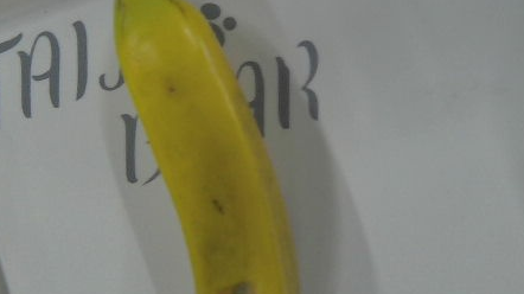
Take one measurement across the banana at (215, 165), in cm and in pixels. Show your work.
True size ≈ 3.3 cm
Opposite edges: (165, 180), (265, 152)
Apparent size = √((265 - 165)² + (180 - 152)²) = 104 px
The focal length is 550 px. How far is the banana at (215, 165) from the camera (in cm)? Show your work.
Depth = focal length × true size / apparent size = 550 × 3.3 / 104 = 17.5 cm
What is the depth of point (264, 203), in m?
0.172
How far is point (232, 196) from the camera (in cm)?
17.1
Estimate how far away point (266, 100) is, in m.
0.205
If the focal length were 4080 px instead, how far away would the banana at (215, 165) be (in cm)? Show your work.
Depth = focal length × true size / apparent size = 4080 × 3.3 / 104 = 129.5 cm
